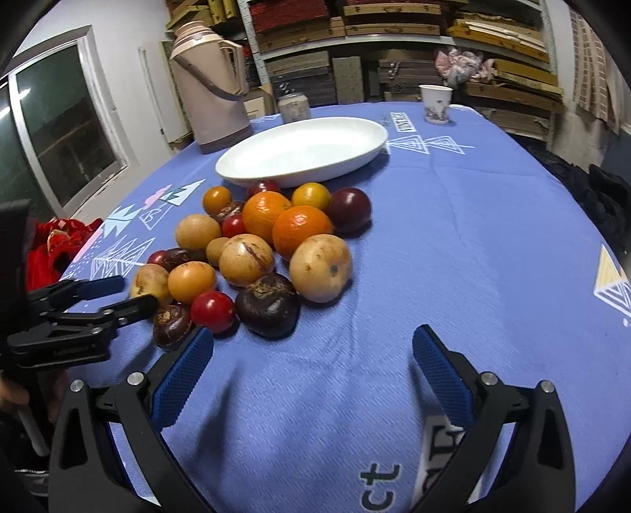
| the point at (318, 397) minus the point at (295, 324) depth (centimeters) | -4.0 |
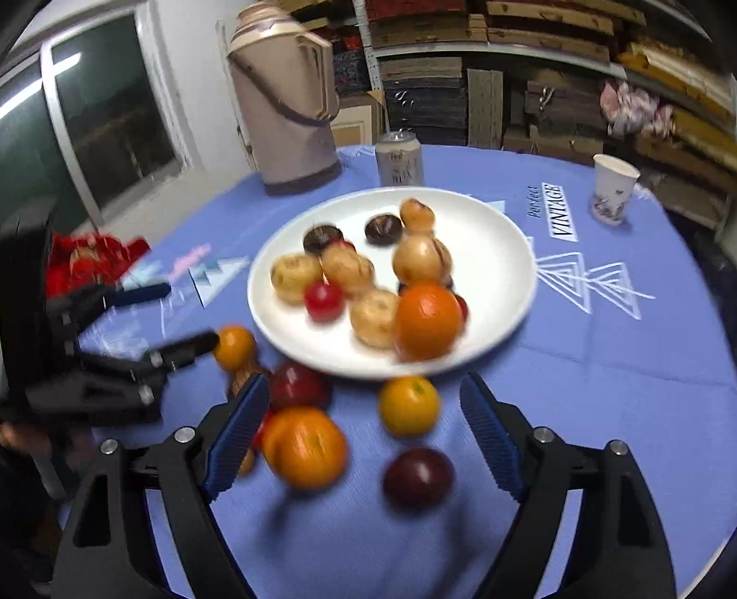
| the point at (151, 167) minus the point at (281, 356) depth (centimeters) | 85.1 |
